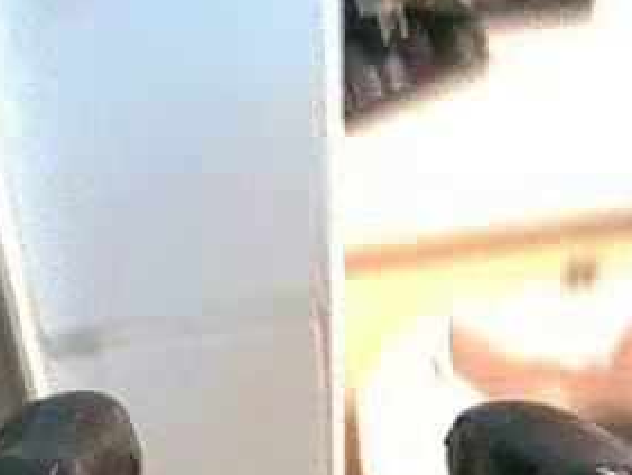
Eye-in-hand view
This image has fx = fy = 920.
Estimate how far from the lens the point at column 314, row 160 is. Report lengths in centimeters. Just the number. 37.3
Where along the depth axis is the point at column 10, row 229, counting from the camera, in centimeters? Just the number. 33.7
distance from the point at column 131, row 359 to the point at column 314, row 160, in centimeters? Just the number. 11.3
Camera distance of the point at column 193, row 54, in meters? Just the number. 0.338
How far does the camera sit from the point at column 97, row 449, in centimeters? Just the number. 8.4
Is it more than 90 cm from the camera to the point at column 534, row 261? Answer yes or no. no
